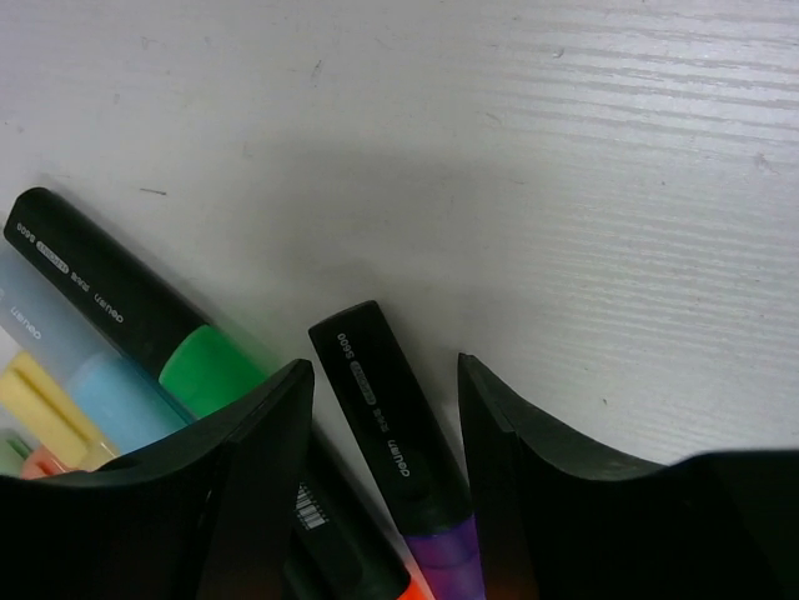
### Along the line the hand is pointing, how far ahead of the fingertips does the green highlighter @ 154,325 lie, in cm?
1.3 centimeters

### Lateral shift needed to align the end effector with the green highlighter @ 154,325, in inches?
Left: 2.8 inches

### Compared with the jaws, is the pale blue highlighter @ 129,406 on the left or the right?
Left

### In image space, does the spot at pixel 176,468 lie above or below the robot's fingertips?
Below

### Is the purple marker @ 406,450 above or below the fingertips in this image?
Below

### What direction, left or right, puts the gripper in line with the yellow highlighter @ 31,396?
Left

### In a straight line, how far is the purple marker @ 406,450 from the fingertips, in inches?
1.0 inches

